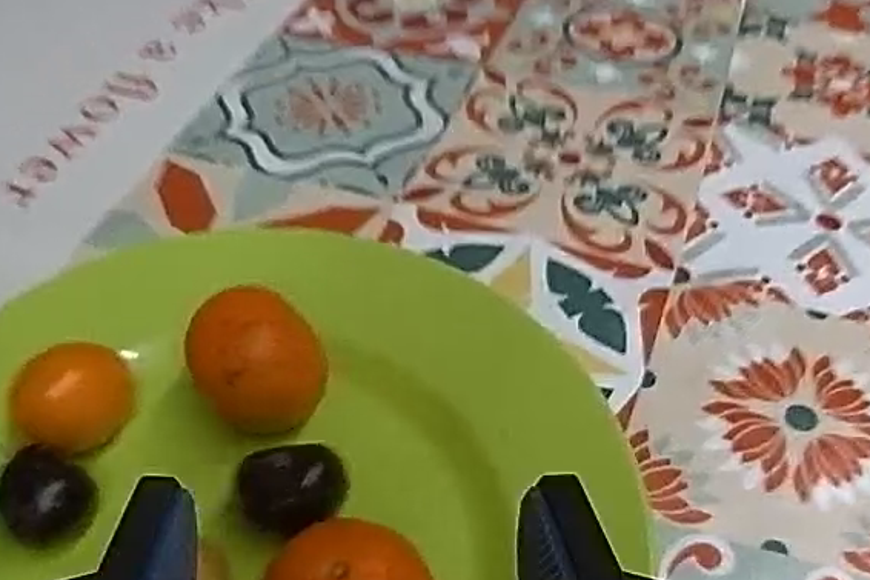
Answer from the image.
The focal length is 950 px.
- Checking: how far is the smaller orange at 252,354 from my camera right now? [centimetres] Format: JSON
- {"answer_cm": 24.7}
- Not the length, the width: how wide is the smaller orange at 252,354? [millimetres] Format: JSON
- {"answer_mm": 42}
